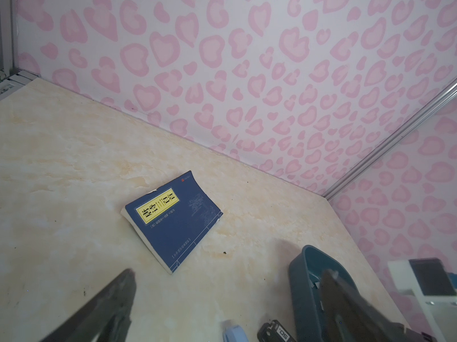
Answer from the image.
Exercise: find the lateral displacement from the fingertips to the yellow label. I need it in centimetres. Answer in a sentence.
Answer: The TCP must translate sideways to align with the yellow label, by 12.6 centimeters to the left.
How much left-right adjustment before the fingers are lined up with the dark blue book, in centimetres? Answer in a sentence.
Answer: The left-right offset of the dark blue book with respect to the end effector is 9.8 centimeters to the left.
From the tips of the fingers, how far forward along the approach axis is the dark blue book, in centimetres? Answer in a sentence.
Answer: The dark blue book lies ahead of the gripper tips, along the gripper axis, by 23.4 centimeters.
